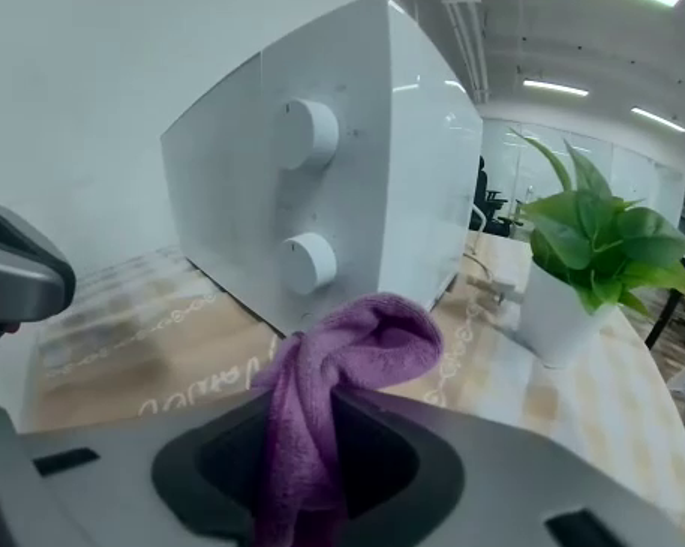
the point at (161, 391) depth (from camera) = 14 centimeters
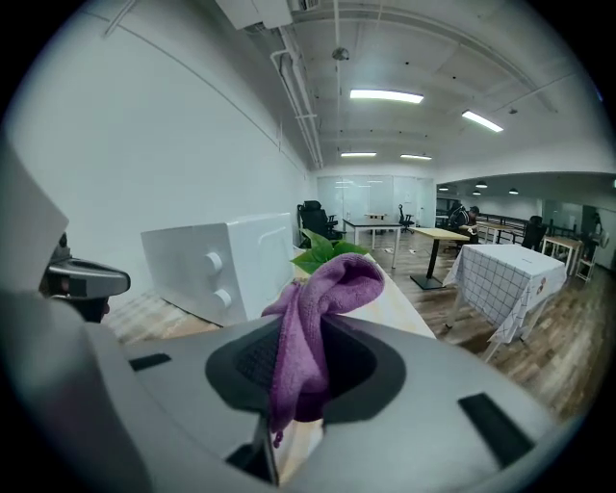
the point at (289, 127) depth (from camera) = 266 centimeters
